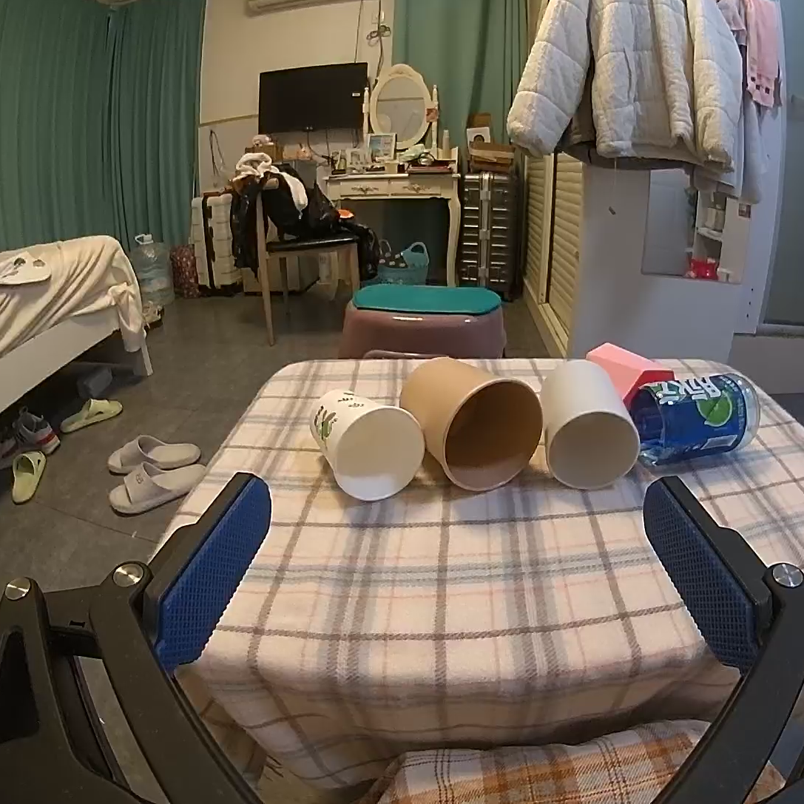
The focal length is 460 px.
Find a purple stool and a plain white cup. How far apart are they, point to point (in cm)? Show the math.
Purple stool: at (424, 319), depth ~ 87.0 cm
Plain white cup: at (586, 426), depth ~ 31.7 cm
Gap in the image plane ~ 19.1 cm
Depth gap = 87.0 - 31.7 = 55.3 cm
Total distance = sqrt(gap in the image plane**2 + depth gap**2) = sqrt(19.1**2 + 55.3**2) = 58.5 cm
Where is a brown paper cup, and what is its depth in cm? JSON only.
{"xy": [476, 430], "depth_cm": 37.0}
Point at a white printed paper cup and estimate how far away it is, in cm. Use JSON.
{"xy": [366, 446], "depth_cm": 30.6}
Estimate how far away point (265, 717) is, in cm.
19.1
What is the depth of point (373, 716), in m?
0.19
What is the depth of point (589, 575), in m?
0.25
